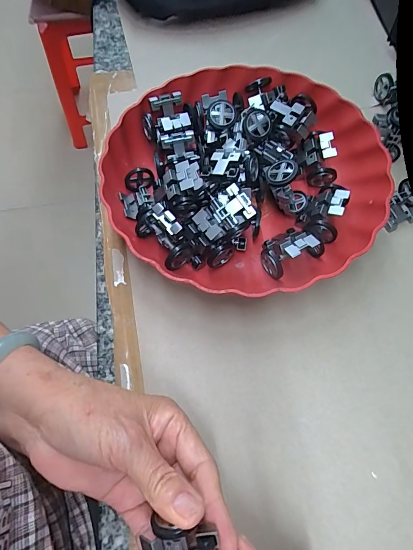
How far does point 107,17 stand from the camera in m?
0.479

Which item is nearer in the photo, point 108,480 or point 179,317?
point 108,480

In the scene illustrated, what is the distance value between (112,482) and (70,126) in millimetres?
1304

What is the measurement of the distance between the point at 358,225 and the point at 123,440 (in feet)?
0.819

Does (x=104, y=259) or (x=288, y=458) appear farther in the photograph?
(x=104, y=259)

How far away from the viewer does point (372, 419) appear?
262 mm

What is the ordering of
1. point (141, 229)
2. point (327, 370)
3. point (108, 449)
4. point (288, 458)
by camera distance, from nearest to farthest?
point (108, 449) → point (288, 458) → point (327, 370) → point (141, 229)

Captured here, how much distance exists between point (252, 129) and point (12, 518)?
1.114 ft

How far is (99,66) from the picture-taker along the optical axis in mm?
439

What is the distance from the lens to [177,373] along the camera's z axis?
0.280 metres

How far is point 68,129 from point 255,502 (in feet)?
4.419

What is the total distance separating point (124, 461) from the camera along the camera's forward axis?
7.68 inches

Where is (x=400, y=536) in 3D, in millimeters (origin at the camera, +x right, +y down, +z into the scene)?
(129, 174, 233)

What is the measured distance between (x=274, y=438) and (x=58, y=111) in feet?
4.356

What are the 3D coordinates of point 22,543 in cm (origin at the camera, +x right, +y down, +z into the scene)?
(-10.6, 15.5, 20.2)

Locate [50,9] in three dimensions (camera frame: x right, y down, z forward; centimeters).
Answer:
(-40.6, -69.4, 90.8)

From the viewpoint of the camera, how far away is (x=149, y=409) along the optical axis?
223 millimetres

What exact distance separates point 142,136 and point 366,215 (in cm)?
22.6

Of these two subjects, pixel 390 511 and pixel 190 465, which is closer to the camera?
pixel 190 465

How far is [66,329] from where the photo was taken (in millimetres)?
406

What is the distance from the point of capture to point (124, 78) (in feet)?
1.385

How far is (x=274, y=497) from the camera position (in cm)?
24.0

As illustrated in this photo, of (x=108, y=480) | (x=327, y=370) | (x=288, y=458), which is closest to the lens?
(x=108, y=480)
